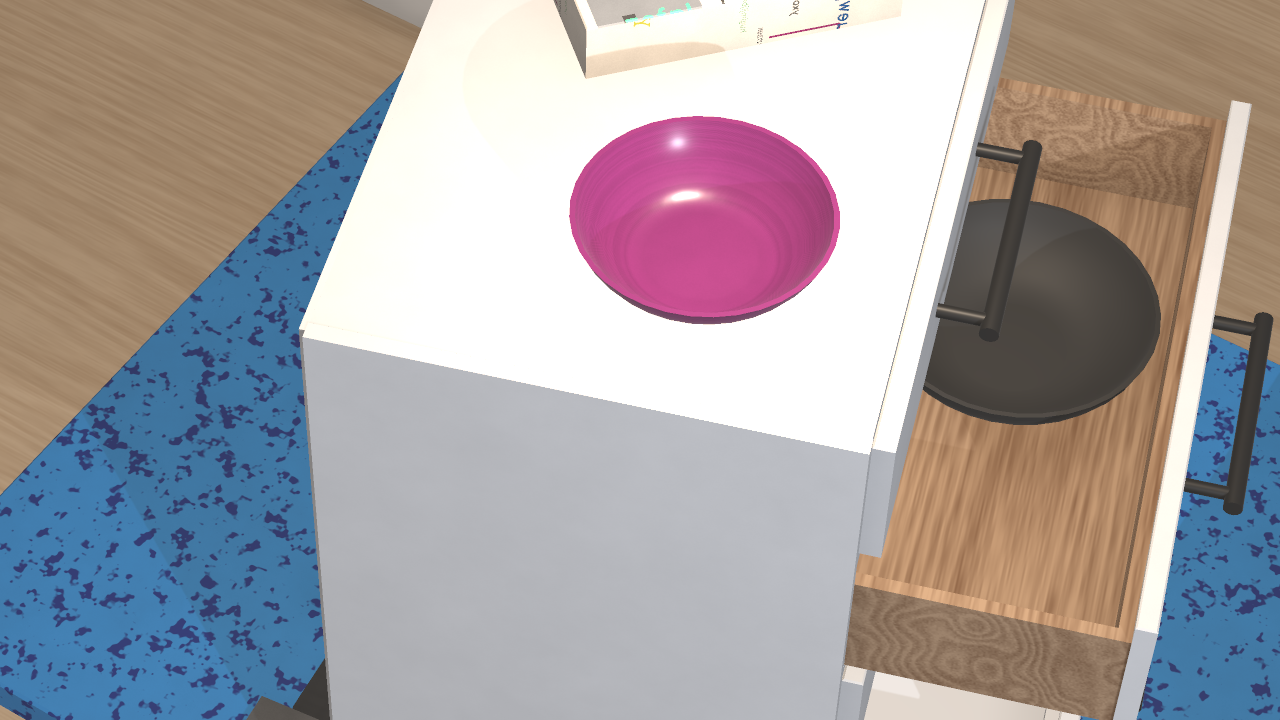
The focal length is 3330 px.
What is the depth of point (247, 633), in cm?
220.5
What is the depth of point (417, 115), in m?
1.79
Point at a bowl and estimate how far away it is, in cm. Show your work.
Position in the image: (704, 219)
Endpoints: (570, 220), (839, 220)
Apparent size = 839 − 570 = 269 px
True size ≈ 13.7 cm
Depth = focal length × true size / apparent size = 3330 × 13.7 / 269 = 169.6 cm
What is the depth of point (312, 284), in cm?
240.2
